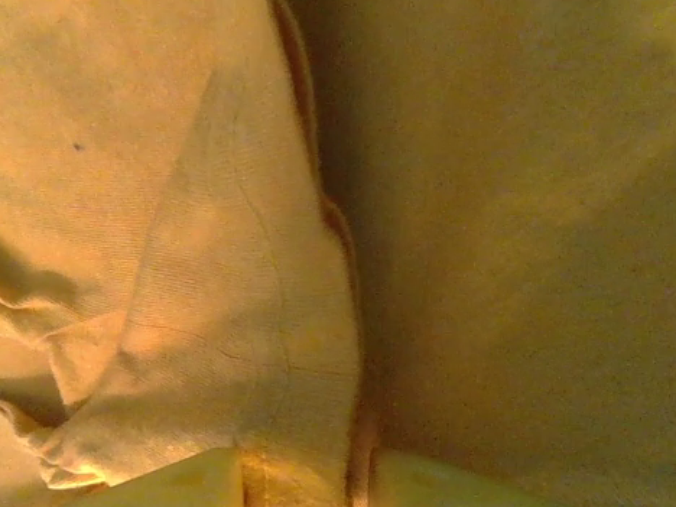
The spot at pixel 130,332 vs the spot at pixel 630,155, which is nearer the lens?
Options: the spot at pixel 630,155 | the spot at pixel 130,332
the spot at pixel 630,155
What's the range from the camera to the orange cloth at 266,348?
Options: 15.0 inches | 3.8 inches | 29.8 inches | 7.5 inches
3.8 inches
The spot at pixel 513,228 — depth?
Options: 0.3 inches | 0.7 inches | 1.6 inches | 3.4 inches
3.4 inches
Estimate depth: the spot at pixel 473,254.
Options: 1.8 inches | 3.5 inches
3.5 inches
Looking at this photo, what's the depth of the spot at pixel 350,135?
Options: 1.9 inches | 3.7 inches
3.7 inches
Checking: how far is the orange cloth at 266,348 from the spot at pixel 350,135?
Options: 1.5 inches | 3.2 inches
1.5 inches
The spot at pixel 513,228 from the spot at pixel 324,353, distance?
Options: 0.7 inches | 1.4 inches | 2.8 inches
1.4 inches
